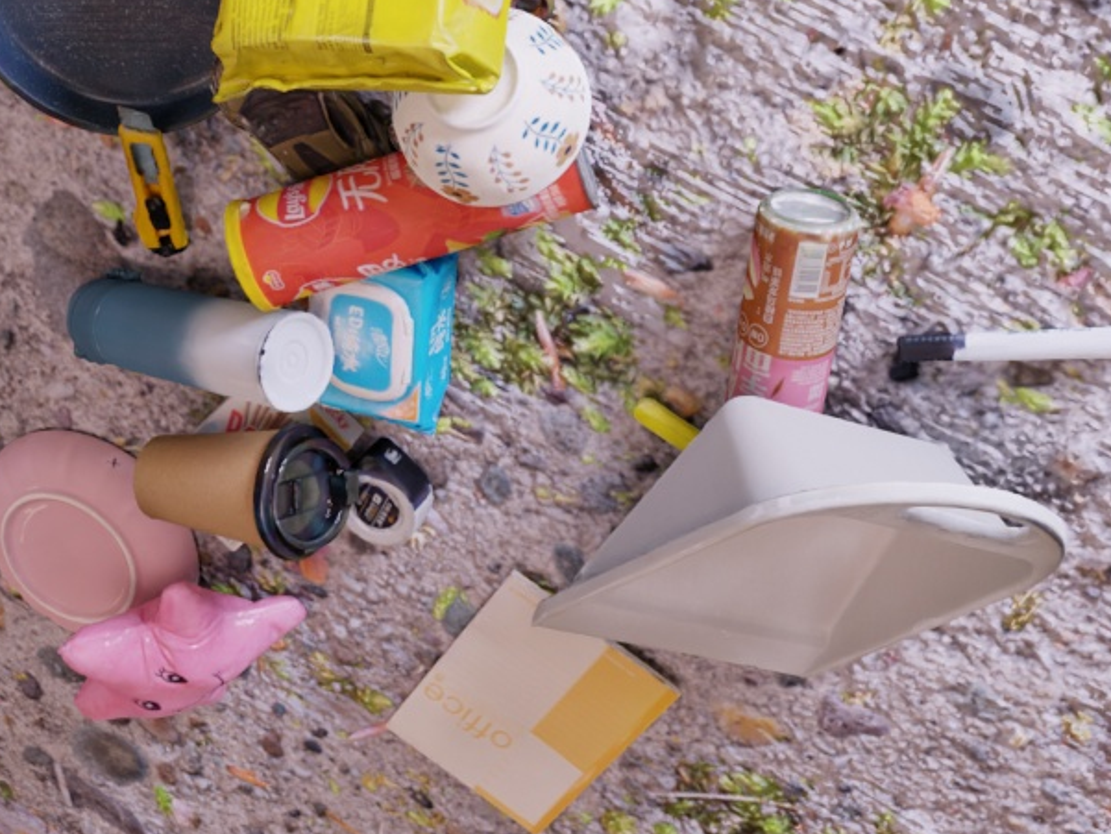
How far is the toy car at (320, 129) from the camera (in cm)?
102.8
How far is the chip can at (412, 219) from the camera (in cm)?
101.2
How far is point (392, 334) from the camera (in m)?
1.069
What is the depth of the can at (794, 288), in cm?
98.9
